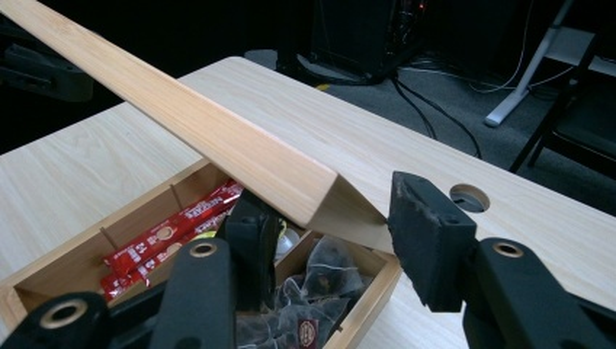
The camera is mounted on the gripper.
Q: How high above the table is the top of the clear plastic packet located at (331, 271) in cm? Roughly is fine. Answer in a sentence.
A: Its top is 8cm up.
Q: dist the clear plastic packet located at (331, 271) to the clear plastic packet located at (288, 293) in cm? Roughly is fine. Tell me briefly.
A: Roughly 4cm in a straight line.
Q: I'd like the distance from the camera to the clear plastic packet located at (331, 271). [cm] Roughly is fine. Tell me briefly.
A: About 26cm from the camera.
